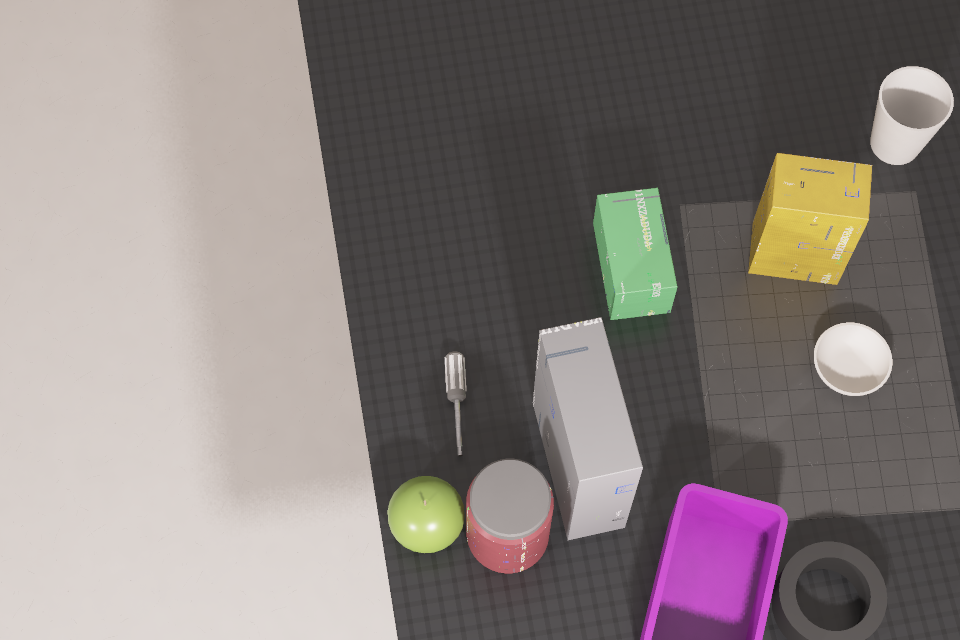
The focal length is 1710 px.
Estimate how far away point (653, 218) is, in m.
1.86
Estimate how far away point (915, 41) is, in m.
2.04
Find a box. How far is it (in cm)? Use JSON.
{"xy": [585, 428], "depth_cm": 162.5}
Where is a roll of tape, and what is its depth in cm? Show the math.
Location: (843, 565)
Edges: (773, 590), (886, 590)
Size in pixels = 886 − 773 = 113 px
Physical size ≈ 11.4 cm
Depth = focal length × physical size ÷ size in pixels = 1710 × 11.4 ÷ 113 = 172.5 cm
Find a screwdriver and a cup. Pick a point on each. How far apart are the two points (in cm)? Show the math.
Screwdriver: pixel (456, 389), depth ≈ 184.2 cm
Cup: pixel (911, 108), depth ≈ 196.1 cm
Offset across the image ≈ 60.9 cm
Depth offset = 196.1 − 184.2 = 11.9 cm
Straight-line distance = √(offset across the image² + depth offset²) = √(60.9² + 11.9²) = 62.1 cm
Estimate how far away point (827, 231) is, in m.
1.79
